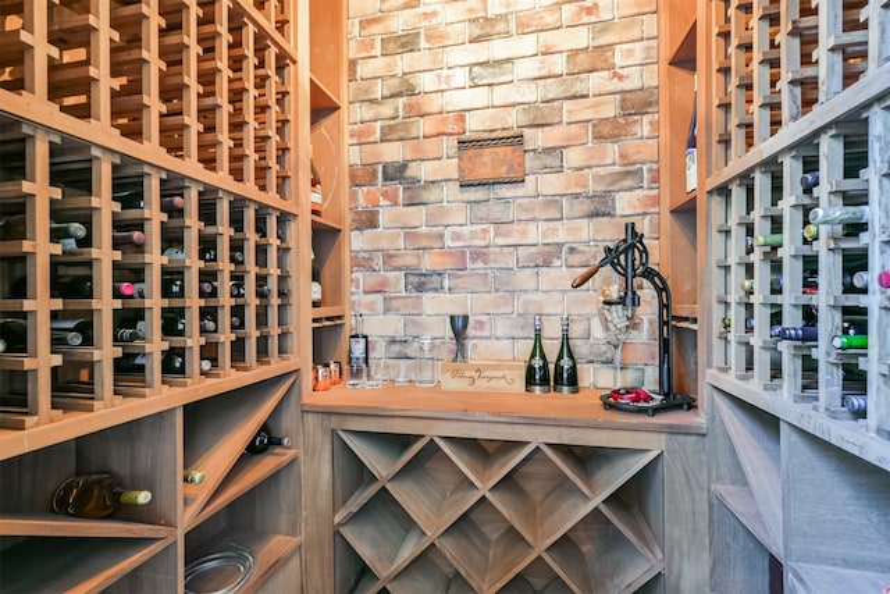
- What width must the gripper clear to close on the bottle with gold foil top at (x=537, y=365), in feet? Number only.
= 0.3
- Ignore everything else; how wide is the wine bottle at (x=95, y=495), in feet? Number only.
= 0.4
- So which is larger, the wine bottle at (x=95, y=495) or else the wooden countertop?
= wooden countertop
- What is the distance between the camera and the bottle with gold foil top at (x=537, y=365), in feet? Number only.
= 7.6
